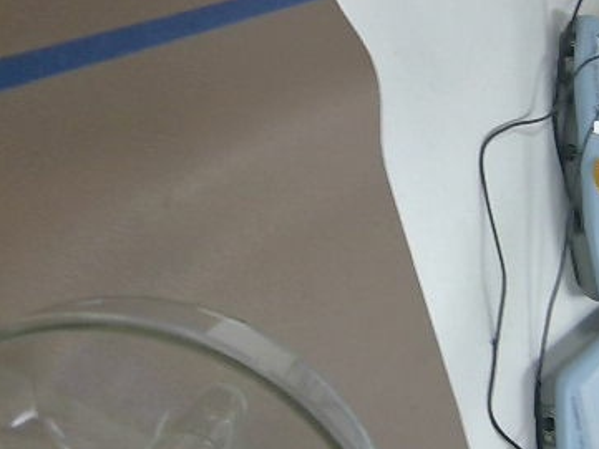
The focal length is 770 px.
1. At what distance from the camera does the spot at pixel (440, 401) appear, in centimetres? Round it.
Looks like 41 cm.
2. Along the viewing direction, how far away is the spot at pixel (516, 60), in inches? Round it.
The depth is 28 in.
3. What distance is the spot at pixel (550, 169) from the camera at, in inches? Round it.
It's about 29 in away.
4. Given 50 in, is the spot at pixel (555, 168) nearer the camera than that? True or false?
True.
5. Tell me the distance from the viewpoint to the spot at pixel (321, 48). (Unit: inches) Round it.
It's roughly 14 in from the lens.
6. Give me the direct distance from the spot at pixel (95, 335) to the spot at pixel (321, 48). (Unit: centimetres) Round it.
The distance is about 17 cm.
